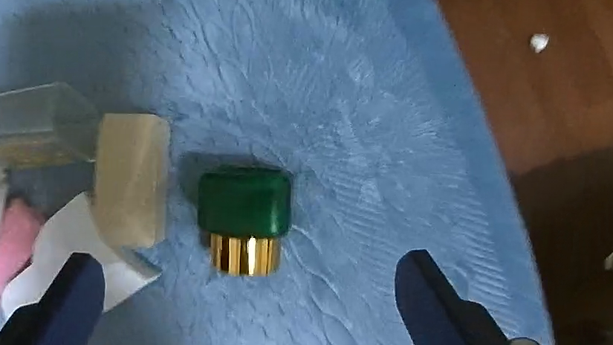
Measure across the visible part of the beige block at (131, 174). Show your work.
True span ≈ 5.7 cm
Endpoints: (128, 247), (134, 113)
Apparent span = √((134 − 128)² + (247 − 113)²) = 134 px
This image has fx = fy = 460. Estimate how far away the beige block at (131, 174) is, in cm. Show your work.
Distance from the camera = focal length × true span / apparent span = 460 × 5.7 / 134 = 19.6 cm
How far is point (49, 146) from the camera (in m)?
0.196
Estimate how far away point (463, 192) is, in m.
0.191
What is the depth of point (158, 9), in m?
0.222
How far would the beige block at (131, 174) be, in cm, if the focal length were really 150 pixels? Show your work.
Distance from the camera = focal length × true span / apparent span = 150 × 5.7 / 134 = 6.4 cm
